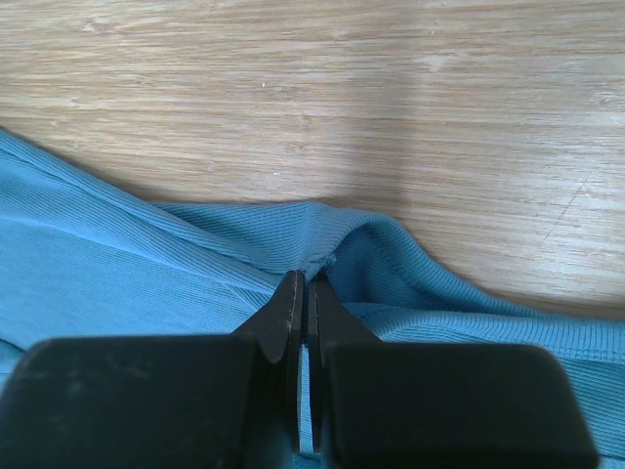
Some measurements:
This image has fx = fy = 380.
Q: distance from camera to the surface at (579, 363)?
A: ~0.154 m
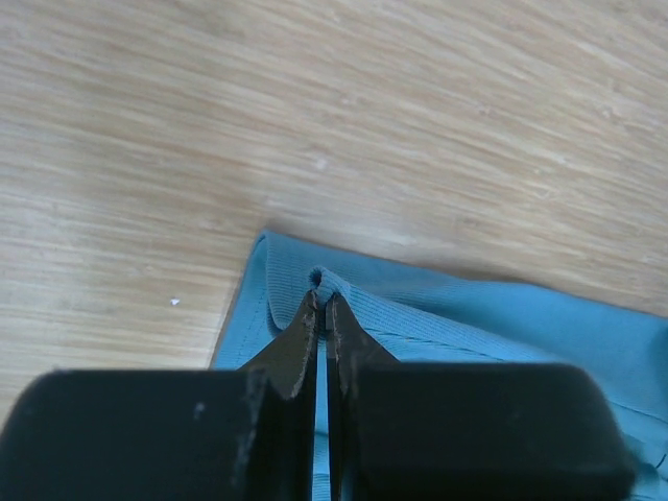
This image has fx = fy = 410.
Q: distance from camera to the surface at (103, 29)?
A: ~0.165 m
